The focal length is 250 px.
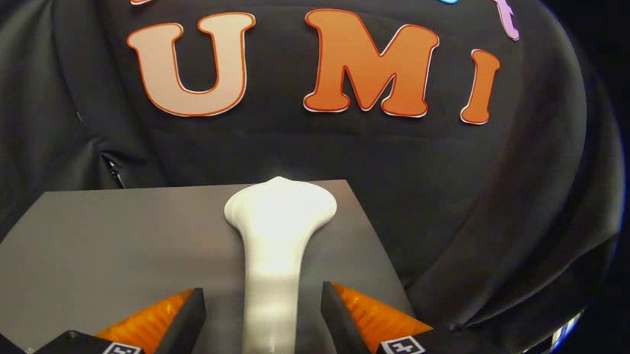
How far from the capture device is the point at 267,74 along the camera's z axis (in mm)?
537

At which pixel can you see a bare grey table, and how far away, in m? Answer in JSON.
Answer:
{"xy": [112, 242], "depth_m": 0.179}

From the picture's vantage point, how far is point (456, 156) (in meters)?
0.750

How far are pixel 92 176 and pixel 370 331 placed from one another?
32.67 inches

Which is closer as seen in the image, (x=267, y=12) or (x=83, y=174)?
(x=267, y=12)

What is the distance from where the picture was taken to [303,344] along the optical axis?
0.133m

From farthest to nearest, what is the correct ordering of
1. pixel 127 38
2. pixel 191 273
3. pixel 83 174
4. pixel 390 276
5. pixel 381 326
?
pixel 83 174
pixel 127 38
pixel 390 276
pixel 191 273
pixel 381 326

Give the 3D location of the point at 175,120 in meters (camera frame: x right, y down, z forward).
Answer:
(-0.365, -0.183, 0.578)

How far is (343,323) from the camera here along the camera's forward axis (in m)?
0.102

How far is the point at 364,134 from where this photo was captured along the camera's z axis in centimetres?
67.4

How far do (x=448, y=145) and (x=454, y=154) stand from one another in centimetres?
5.2

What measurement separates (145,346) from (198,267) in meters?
0.120

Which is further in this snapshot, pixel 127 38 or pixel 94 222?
pixel 127 38

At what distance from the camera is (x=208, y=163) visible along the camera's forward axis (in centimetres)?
67.6

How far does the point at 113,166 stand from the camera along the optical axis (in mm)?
620

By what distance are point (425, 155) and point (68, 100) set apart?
1.092 metres

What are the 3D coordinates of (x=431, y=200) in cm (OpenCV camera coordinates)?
(43.9, 9.3, 85.8)

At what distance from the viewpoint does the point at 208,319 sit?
0.452 feet
